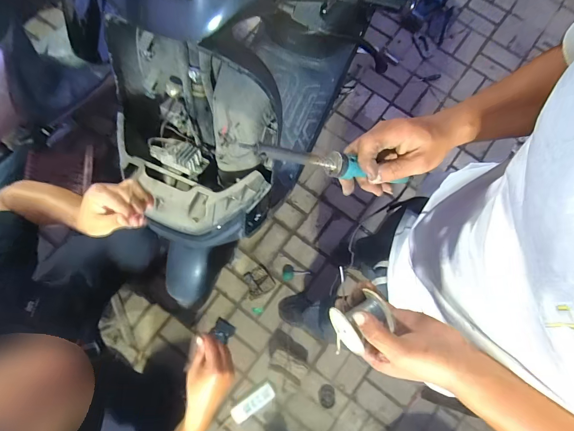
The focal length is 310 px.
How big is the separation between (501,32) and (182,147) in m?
1.686

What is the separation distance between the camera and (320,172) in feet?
4.593

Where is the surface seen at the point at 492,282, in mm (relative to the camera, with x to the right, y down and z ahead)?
(216, 70, 323)

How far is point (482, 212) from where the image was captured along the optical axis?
1.127ft

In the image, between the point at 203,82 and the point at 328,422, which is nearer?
the point at 203,82

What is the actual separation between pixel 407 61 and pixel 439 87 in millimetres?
193

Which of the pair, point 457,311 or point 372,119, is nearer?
point 457,311

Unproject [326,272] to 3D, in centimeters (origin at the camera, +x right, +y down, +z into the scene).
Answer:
(16.4, 23.9, 128.7)

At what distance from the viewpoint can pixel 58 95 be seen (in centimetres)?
111.8

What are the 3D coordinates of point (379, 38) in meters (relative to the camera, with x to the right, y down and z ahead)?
(0.422, -0.802, 1.398)

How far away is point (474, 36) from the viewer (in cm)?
148.3

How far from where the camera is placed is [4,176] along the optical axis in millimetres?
1109

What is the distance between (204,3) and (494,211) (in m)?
0.425

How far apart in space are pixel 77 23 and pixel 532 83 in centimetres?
178.3

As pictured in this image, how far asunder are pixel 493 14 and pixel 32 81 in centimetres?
198.9

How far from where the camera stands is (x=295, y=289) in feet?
4.284

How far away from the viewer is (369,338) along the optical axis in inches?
12.05

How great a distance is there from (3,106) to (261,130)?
1.028 m

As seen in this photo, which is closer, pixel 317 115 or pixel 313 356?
pixel 317 115

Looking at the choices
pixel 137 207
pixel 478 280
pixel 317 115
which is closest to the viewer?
pixel 478 280

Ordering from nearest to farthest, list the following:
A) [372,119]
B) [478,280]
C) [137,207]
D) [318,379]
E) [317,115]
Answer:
[478,280], [137,207], [317,115], [318,379], [372,119]

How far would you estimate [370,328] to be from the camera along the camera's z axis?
12.10 inches

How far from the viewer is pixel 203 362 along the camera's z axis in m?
0.622
